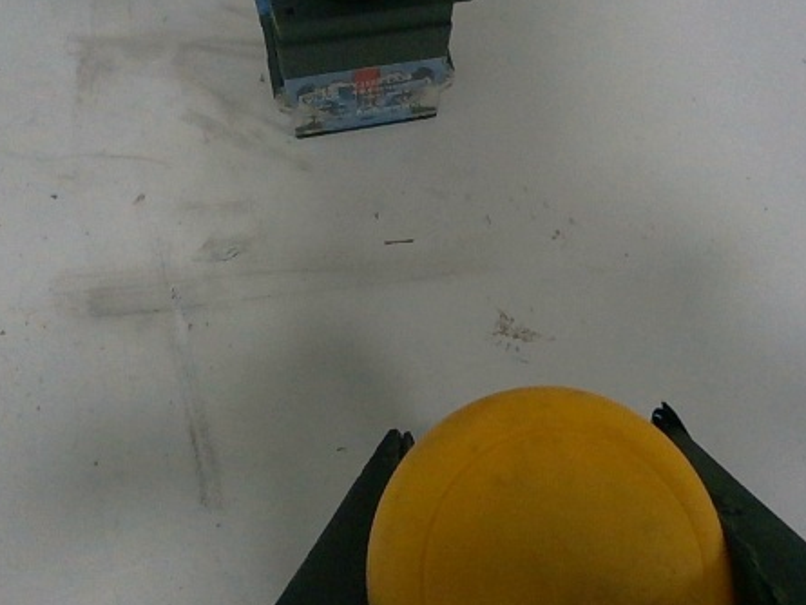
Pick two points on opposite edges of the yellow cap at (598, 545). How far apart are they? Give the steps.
Real span: about 3.6 cm
Endpoints: (370, 545), (723, 545)
Span in pixels = 723 - 370 = 353 px
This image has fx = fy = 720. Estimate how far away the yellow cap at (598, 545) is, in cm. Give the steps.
Depth = focal length * real span / span in pixels = 720 * 3.6 / 353 = 7.3 cm
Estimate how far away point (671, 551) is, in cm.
7.0
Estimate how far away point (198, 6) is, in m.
0.163
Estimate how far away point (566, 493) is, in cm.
7.2
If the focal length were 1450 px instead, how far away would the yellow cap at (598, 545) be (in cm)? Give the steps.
Depth = focal length * real span / span in pixels = 1450 * 3.6 / 353 = 14.8 cm
